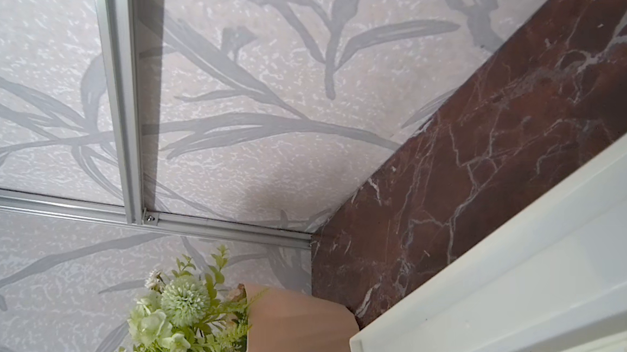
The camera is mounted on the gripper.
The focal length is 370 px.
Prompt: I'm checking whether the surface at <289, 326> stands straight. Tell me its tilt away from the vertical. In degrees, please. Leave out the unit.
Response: 11

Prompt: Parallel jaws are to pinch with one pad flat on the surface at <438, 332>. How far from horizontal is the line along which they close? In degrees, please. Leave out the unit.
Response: 87

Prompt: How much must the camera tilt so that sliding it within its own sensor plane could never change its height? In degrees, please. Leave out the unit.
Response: 71

